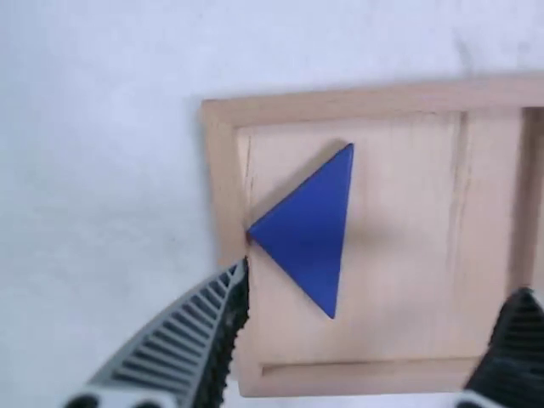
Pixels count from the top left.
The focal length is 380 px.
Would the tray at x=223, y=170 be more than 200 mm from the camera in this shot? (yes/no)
no
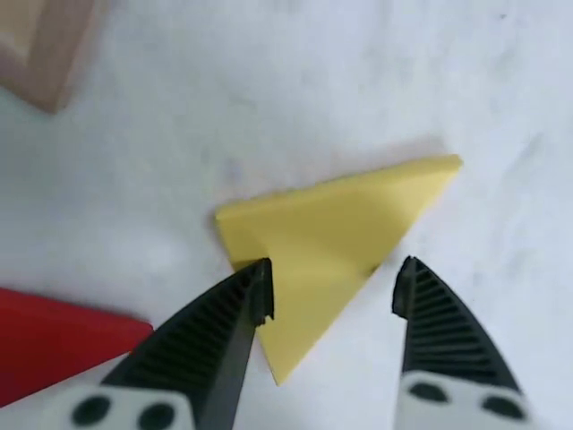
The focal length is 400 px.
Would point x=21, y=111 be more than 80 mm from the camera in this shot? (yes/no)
yes
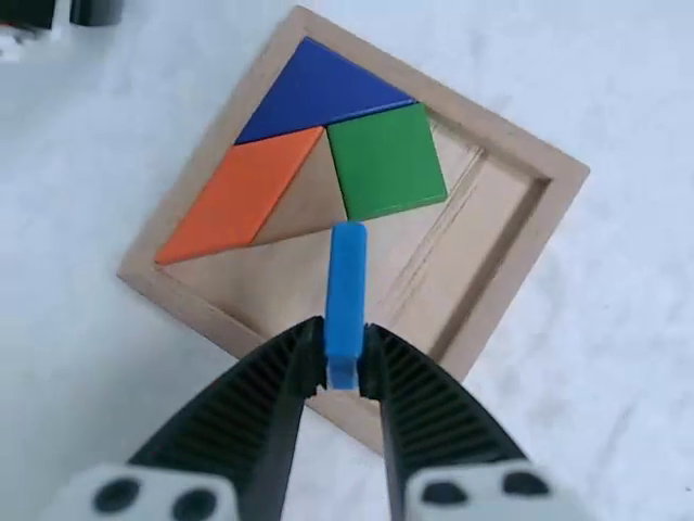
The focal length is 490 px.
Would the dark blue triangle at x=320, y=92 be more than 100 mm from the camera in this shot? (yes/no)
yes
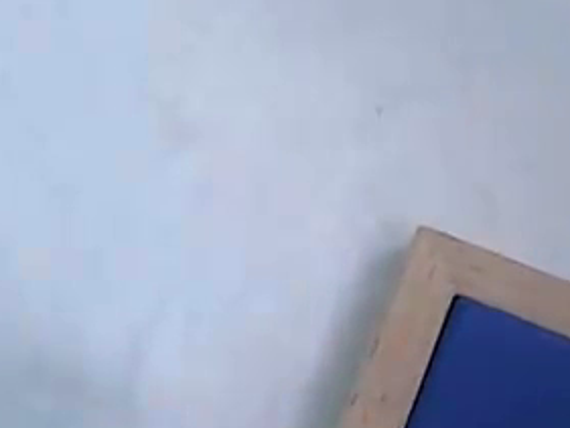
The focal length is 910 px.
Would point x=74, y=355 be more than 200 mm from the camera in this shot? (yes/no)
no
